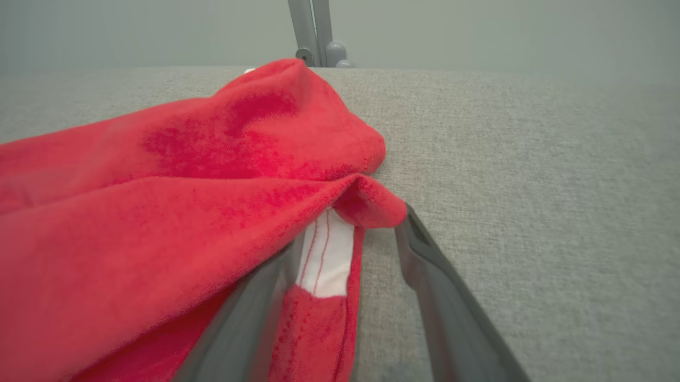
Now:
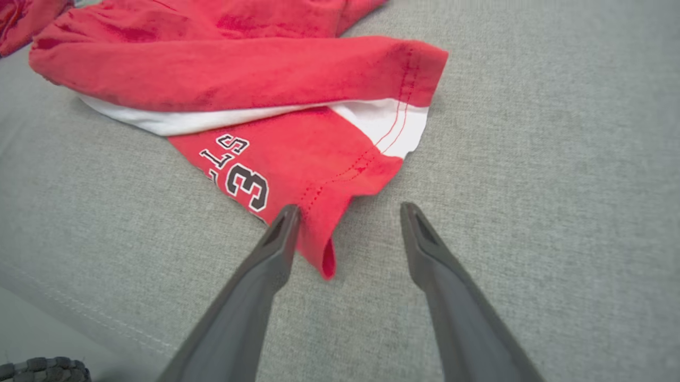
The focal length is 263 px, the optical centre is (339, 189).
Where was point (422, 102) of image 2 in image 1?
moved
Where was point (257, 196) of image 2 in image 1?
out of view
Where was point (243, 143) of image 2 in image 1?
out of view
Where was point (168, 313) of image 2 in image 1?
out of view
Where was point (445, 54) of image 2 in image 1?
moved
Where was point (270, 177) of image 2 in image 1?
out of view
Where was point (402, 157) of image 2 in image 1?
moved
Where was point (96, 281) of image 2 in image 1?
out of view
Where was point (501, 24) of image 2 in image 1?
out of view
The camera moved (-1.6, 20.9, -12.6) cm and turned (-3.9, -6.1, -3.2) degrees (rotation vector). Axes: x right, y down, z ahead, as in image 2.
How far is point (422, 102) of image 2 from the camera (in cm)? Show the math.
Match in image 1: it moved, so can't triangulate
Depth ~ 14.6 cm
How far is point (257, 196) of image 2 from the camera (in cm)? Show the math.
Match in image 1: out of view, so can't triangulate
Depth ~ 12.9 cm
